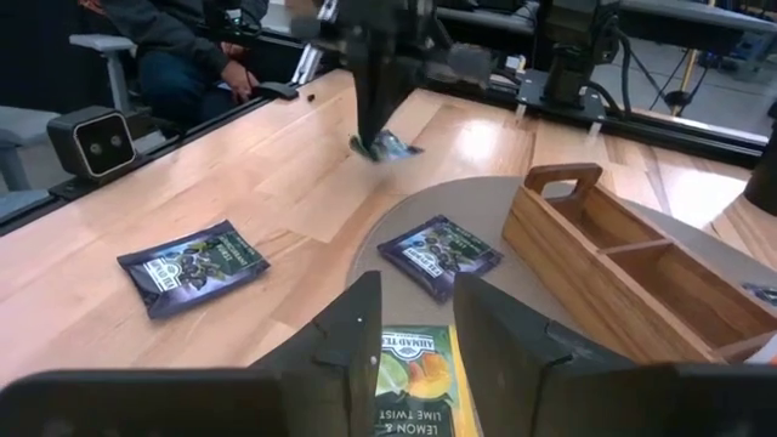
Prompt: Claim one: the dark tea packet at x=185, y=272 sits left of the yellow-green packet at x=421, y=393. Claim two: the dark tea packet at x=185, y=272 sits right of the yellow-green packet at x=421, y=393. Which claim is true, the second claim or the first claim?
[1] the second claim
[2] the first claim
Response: 2

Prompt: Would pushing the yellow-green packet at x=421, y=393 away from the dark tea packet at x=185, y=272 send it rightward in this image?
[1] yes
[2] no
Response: 1

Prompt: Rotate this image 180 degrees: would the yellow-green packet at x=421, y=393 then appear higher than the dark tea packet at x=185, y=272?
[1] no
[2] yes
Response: 2

